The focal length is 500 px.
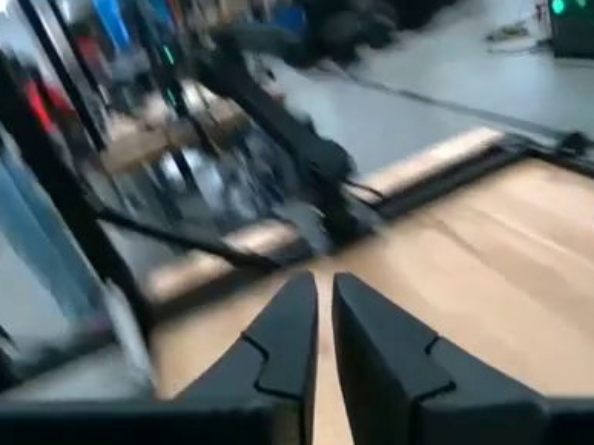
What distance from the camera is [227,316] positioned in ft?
2.542

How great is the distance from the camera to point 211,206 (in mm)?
2809

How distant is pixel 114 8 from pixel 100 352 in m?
3.114

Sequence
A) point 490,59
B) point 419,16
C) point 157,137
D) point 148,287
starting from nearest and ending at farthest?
1. point 419,16
2. point 148,287
3. point 157,137
4. point 490,59

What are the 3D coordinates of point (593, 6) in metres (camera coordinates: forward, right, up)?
(3.238, 1.931, 1.408)

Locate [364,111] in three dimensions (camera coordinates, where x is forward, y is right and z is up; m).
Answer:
(4.026, 0.544, 0.905)

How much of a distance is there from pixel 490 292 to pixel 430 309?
7.7 centimetres

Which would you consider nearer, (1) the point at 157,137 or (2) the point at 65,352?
(2) the point at 65,352

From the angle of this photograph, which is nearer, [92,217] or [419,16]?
[419,16]

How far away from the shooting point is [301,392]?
61 millimetres

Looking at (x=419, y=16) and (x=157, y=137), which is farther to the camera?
(x=157, y=137)

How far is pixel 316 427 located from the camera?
1.794 ft

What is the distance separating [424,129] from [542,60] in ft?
3.967

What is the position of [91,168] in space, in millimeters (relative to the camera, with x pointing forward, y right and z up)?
(1947, -821, 218)

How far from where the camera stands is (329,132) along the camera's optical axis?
385.1 cm

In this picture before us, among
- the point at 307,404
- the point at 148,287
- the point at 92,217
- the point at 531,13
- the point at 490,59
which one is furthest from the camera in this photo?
the point at 531,13

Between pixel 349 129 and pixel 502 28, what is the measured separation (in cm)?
209.1

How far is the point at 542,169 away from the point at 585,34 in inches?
125.32

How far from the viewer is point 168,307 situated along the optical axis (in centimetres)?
82.6

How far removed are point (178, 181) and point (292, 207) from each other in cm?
251.9

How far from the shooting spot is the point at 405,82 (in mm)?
4273

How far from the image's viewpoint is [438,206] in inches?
33.60

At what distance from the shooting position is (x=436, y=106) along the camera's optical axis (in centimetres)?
357.8
